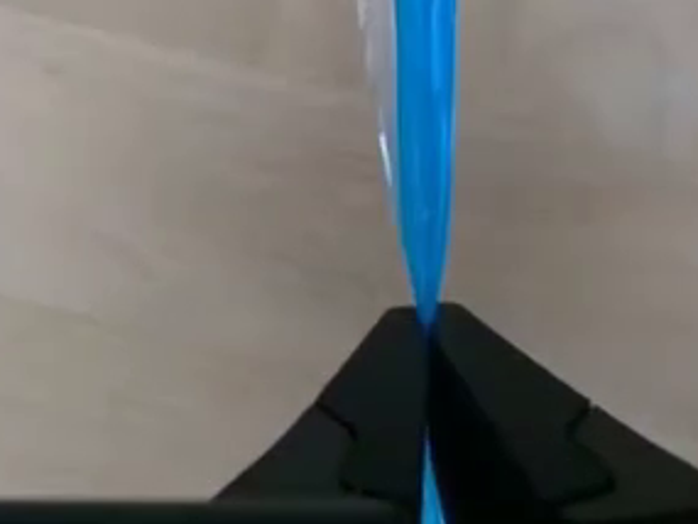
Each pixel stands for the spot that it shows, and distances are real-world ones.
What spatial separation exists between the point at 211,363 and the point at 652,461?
93 millimetres

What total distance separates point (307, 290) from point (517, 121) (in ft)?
0.151

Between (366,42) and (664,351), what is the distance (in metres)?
0.074

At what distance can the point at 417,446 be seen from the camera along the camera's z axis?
0.067m

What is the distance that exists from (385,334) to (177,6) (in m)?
0.069

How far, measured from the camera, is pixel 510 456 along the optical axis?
0.067 meters

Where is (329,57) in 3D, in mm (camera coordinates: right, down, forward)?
(-3, -34, 129)

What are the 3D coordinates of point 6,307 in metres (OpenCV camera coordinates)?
(-0.062, 0.008, 0.143)

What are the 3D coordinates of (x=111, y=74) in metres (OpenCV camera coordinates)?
(-0.040, -0.032, 0.131)

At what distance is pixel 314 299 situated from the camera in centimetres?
14.0

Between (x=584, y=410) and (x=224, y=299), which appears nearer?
(x=584, y=410)

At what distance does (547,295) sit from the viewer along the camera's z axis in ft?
0.451

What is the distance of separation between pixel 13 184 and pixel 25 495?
60 mm

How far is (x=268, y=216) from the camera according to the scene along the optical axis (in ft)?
0.447

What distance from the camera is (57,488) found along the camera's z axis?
0.153 metres

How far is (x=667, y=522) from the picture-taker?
0.139 ft

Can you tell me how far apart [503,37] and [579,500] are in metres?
0.087

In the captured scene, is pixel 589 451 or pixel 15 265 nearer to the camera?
pixel 589 451

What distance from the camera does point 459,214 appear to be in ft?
0.442

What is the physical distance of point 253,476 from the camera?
63 mm

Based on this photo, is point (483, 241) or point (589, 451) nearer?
point (589, 451)
